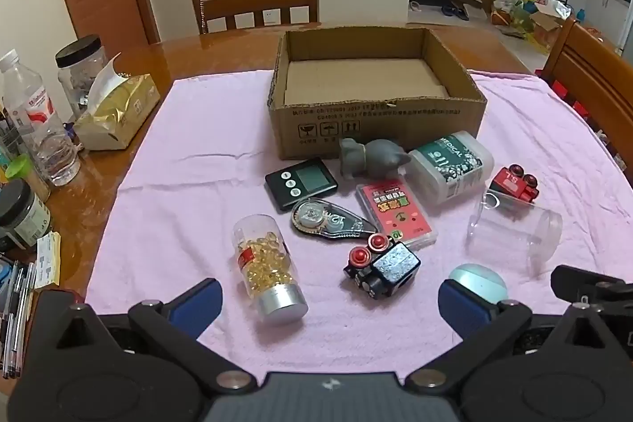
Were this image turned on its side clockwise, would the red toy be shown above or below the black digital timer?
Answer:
below
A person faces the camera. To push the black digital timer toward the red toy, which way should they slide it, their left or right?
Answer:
left
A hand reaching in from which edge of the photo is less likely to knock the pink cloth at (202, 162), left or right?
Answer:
right
